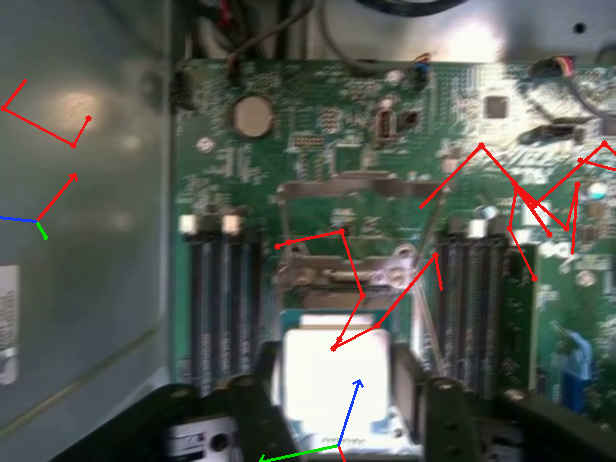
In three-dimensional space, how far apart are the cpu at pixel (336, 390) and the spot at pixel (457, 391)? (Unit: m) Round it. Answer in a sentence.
A straight line from the cpu at pixel (336, 390) to the spot at pixel (457, 391) would be 0.05 m long.
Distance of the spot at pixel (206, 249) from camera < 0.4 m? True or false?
True
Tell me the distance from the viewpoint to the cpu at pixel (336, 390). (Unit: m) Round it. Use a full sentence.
The distance between the camera and the cpu at pixel (336, 390) comes out to 0.13 m.
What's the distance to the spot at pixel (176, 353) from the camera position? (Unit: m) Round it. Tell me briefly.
The spot at pixel (176, 353) sits 0.20 m from the camera.
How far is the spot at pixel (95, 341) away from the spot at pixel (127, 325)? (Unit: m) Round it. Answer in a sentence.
In the real scene, the spot at pixel (95, 341) and the spot at pixel (127, 325) are separated by 0.02 m, point to point.
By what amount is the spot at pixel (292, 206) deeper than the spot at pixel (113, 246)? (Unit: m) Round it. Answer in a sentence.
Along the optical axis, the spot at pixel (292, 206) is offset behind the spot at pixel (113, 246) by 0.05 m.
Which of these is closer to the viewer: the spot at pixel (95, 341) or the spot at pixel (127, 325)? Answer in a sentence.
Comparing the spot at pixel (95, 341) and the spot at pixel (127, 325), the smaller distance from the camera belongs to the spot at pixel (95, 341).
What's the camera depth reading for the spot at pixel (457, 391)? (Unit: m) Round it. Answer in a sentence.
The spot at pixel (457, 391) lies at roughly 0.10 m from the camera.
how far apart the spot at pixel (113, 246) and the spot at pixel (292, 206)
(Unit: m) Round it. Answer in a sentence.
The distance of the spot at pixel (113, 246) from the spot at pixel (292, 206) is about 0.09 m.
